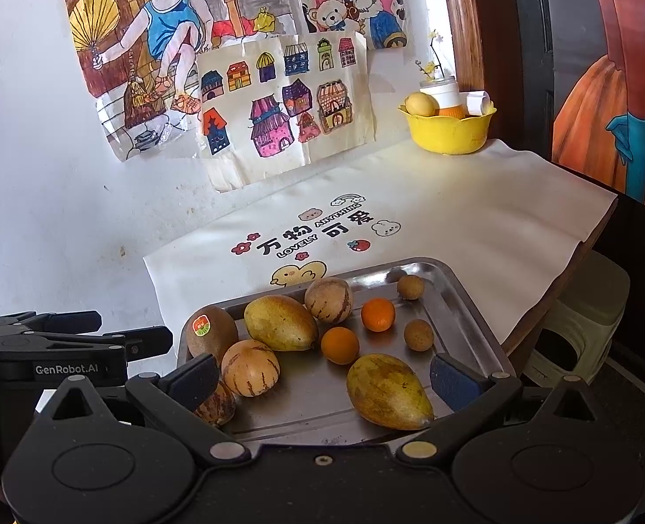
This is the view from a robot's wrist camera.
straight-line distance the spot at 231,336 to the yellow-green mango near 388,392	15.9cm
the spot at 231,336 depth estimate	29.8cm
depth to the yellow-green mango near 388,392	21.5cm
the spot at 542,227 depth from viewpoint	39.2cm
